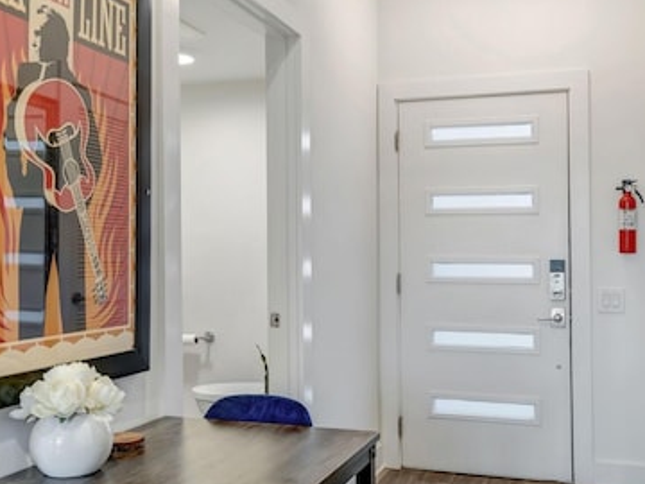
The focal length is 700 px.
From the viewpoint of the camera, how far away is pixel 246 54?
4.20 m

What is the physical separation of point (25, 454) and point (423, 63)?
3074 mm

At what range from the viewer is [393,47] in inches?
158

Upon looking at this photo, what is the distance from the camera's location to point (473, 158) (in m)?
3.84

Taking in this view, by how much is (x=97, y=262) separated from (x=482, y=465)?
278cm

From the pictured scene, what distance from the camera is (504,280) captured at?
148 inches

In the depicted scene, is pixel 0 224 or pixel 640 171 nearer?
pixel 0 224

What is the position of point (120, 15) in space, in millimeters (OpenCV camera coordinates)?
(-497, -562, 1788)

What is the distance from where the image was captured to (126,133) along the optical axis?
1806mm

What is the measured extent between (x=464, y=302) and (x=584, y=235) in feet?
2.40

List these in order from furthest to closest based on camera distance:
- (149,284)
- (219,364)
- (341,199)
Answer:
1. (219,364)
2. (341,199)
3. (149,284)

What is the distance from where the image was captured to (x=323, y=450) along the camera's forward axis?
1.57 metres

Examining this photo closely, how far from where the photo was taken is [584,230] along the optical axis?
142 inches

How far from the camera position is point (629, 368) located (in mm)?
3534

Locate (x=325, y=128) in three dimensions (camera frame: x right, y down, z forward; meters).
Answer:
(0.02, -0.52, 3.21)

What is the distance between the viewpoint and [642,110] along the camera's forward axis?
11.6 ft

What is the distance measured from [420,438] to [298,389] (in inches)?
53.9

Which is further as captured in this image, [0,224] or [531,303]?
[531,303]

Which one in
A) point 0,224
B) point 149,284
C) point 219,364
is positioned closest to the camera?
point 0,224

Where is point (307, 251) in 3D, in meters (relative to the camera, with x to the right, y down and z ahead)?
(-0.06, 0.04, 2.91)

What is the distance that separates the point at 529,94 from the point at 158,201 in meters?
2.44

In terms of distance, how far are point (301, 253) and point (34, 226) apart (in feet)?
4.77
